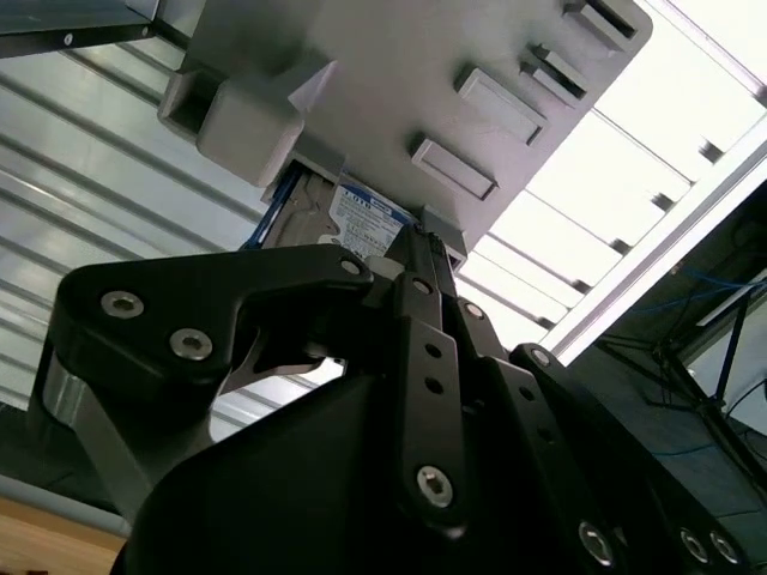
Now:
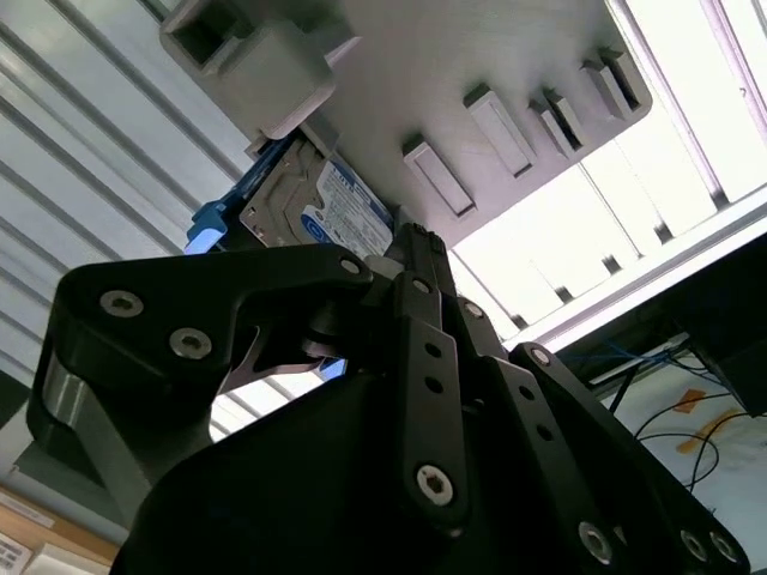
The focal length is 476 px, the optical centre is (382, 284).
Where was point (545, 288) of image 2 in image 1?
[598, 245]
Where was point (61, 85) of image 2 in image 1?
[99, 189]
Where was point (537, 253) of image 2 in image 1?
[577, 212]
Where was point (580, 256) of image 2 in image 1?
[627, 202]
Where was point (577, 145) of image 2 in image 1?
[580, 93]
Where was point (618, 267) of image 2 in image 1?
[671, 202]
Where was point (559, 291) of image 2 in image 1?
[614, 245]
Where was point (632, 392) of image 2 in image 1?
[748, 325]
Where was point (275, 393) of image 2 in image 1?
hidden
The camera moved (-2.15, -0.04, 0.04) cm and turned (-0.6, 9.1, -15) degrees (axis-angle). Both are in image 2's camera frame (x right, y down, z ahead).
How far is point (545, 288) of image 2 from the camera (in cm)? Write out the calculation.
Same point in image 1: (598, 245)
Lens distortion: small
Corrected for the turn = (598, 245) rotated by (0.6, -9.1, 15) degrees = (516, 287)
Shift in x = 516 - 545 = -29 px
Pixels from centre = 516 - 382 = 134 px
Depth = (focal length * move right - pixels from centre * move ahead) / shift = (476 * (-2.15) - 134 * 0.04) / (-29) = (-1023.4 - 5.36) / (-29) = -1028.76 / (-29) = 35.5 cm
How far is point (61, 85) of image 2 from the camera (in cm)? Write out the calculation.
Same point in image 1: (99, 189)
Lens distortion: small
Corrected for the turn = (99, 189) rotated by (0.6, -9.1, 15) degrees = (26, 84)
Shift in x = 26 - 61 = -35 px
Pixels from centre = 26 - 382 = -356 px
Depth = (focal length * move right - pixels from centre * move ahead) / shift = (476 * (-2.15) - (-356) * 0.04) / (-35) = (-1023.4 - (-14.24)) / (-35) = -1009.16 / (-35) = 28.8 cm
